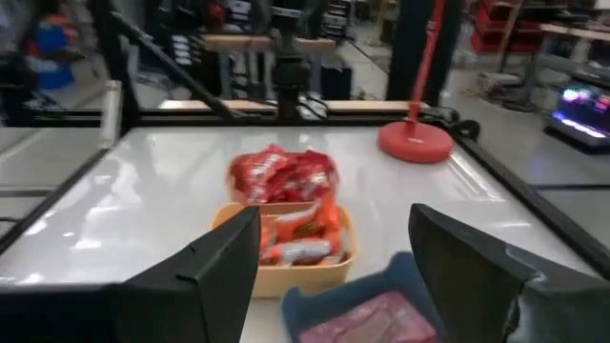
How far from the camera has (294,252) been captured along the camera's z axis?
31.2cm

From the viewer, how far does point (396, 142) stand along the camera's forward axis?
1.995ft

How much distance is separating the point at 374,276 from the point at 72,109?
0.802 meters

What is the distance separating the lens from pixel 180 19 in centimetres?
190.2

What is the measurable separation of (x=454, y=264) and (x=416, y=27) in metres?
2.344

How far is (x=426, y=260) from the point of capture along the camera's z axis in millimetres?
90

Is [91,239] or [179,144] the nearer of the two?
[91,239]

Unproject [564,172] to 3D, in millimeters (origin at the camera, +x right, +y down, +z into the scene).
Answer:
(1853, 9, 2192)

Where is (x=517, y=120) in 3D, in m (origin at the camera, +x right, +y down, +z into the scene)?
(2.103, -0.506, 3.051)

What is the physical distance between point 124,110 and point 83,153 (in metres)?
0.122

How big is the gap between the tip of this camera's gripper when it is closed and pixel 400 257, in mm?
227

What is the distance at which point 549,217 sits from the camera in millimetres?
440

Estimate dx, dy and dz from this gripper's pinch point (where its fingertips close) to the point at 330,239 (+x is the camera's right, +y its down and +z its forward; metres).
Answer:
(0.018, 0.056, 0.230)

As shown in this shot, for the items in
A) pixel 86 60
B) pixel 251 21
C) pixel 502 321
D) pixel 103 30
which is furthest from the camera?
pixel 86 60

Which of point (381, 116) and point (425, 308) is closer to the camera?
point (425, 308)

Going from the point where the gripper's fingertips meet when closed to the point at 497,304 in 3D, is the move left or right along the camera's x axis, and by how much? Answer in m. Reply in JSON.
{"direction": "right", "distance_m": 0.029}

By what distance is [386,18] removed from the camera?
5.000 meters

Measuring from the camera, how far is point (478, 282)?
68mm

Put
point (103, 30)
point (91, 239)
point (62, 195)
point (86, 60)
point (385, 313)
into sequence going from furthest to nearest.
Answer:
point (86, 60), point (103, 30), point (62, 195), point (91, 239), point (385, 313)

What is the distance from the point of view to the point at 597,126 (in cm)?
245.9

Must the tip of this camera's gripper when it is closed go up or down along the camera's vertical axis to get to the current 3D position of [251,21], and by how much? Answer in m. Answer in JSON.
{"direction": "up", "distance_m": 0.232}

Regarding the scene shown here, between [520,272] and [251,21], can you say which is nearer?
[520,272]

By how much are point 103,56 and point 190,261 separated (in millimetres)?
717

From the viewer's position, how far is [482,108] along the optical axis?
334.1cm

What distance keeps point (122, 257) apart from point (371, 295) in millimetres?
295

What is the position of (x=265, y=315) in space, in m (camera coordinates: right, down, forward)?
(-0.039, 0.145, 0.313)

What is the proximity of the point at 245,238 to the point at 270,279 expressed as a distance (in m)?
0.229
